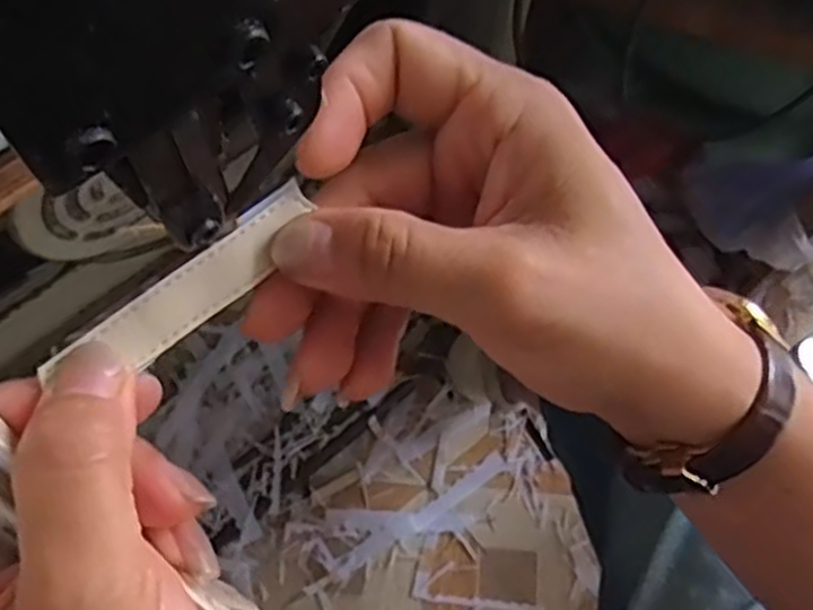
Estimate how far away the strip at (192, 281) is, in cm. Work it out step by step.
Opposite edges: (42, 384), (301, 189)
Real size ~ 7.4 cm
Size in the image = sqrt((301 - 42)**2 + (384 - 189)**2) = 324 px
Focal length ~ 820 px
Distance = focal length * real size / size in the image = 820 * 7.4 / 324 = 18.7 cm
